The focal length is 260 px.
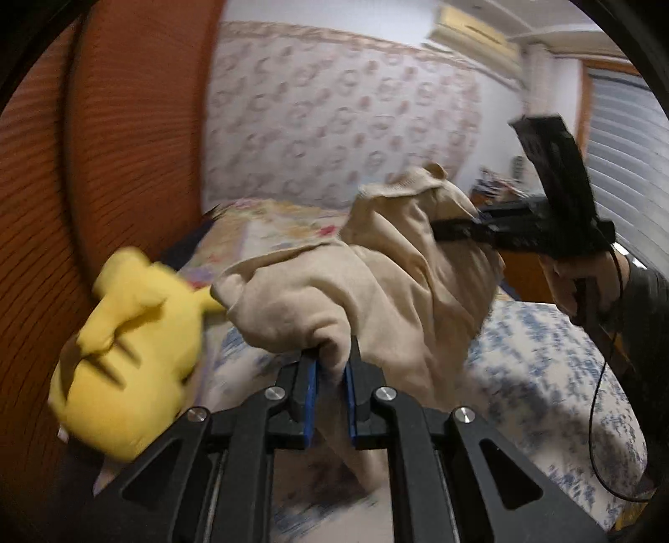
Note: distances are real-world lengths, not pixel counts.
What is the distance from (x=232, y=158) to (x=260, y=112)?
42.6 centimetres

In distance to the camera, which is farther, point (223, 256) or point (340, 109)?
point (340, 109)

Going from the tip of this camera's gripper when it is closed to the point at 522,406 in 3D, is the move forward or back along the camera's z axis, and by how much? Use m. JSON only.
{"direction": "forward", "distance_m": 0.083}

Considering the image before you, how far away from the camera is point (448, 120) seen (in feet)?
5.522

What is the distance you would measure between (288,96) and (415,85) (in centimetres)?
100.5

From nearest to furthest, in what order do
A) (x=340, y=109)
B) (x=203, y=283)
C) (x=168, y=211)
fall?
(x=203, y=283), (x=168, y=211), (x=340, y=109)

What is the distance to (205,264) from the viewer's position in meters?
0.706

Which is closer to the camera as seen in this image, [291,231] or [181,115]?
[181,115]

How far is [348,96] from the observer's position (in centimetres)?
159.6

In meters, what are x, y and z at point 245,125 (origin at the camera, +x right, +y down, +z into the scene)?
(-0.662, -1.164, 1.634)

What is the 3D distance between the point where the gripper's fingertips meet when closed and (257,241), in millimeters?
922

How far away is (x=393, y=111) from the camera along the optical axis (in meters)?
1.676

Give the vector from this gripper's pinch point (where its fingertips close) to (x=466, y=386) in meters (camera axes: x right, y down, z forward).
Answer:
(0.149, 0.086, 0.109)

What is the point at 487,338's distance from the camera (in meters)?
0.310

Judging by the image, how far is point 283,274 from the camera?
122 mm

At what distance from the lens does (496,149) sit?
1.845m

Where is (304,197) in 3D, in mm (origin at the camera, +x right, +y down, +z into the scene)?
(-229, -648, 2011)

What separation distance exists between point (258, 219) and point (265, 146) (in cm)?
95.6

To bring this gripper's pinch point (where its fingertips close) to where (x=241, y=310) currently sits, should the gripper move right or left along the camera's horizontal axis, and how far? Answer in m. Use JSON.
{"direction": "left", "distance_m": 0.043}

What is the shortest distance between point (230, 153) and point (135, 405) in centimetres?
196.0

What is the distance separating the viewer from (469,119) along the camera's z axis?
65.92 inches

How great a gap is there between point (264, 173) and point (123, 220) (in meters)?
1.516

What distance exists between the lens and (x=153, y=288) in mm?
354

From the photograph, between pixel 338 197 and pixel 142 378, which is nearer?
pixel 142 378

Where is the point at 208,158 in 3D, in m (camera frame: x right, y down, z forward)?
(-0.997, -0.958, 1.737)

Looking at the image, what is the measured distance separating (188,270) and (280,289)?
670 millimetres

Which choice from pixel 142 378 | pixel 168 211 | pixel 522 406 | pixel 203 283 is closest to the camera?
pixel 522 406
